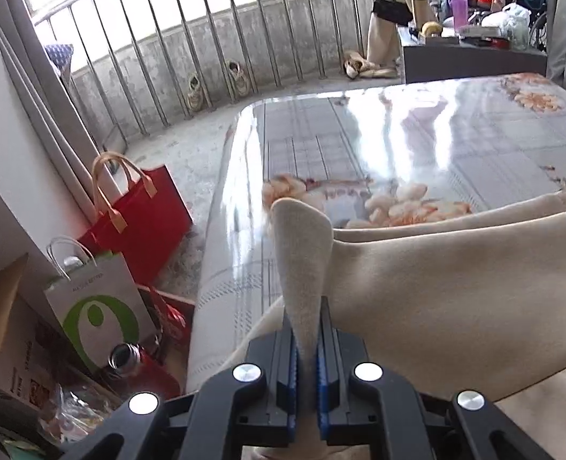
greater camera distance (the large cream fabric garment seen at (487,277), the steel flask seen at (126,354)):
the steel flask
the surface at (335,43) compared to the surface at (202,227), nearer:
the surface at (202,227)
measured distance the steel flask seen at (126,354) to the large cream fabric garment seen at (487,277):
636 millimeters
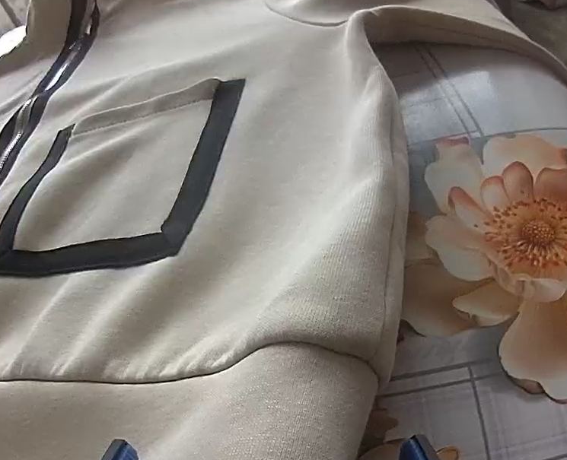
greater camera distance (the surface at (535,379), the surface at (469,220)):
the surface at (469,220)
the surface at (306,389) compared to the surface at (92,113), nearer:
the surface at (306,389)
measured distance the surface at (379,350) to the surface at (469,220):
75 millimeters
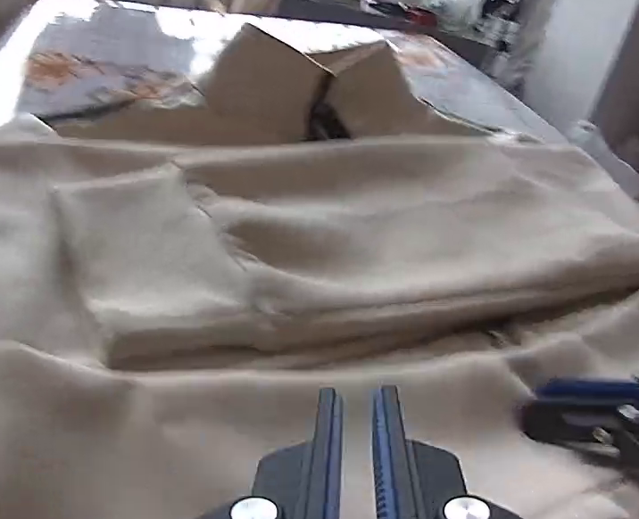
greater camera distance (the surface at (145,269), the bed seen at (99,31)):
the bed seen at (99,31)
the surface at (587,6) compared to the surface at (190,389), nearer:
the surface at (190,389)
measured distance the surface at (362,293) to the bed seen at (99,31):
459 millimeters
